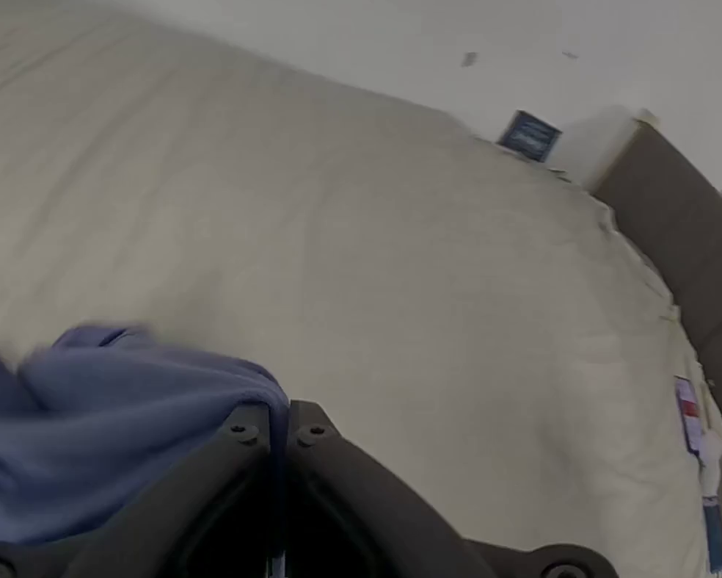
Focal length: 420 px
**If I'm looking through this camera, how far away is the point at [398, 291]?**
About 52.0 centimetres from the camera.

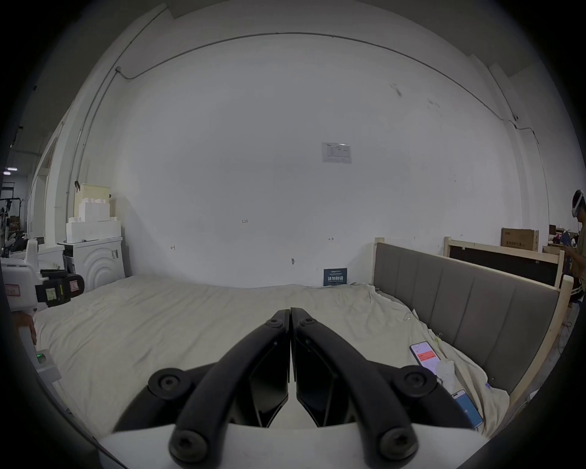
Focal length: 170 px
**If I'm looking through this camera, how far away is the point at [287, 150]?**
About 116.7 centimetres from the camera.

